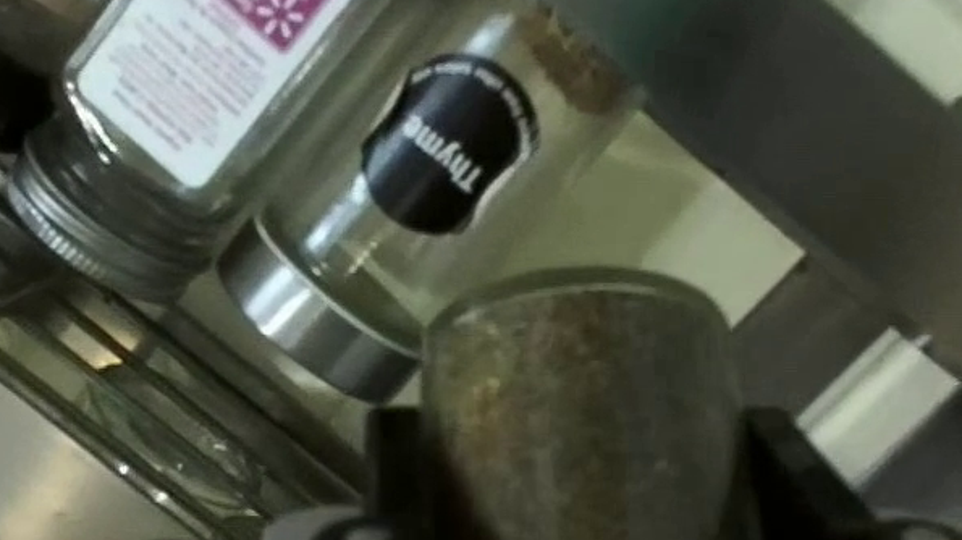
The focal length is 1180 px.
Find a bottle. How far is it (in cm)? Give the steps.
Pixel: (463, 126)
Edges: (326, 103), (507, 257)
Size in the image = √((507 − 326)² + (257 − 103)²) = 238 px
True size ≈ 4.3 cm
Distance = focal length × true size / size in the image = 1180 × 4.3 / 238 = 21.3 cm
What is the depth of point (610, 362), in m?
0.142
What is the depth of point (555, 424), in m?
0.141
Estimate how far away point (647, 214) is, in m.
0.258
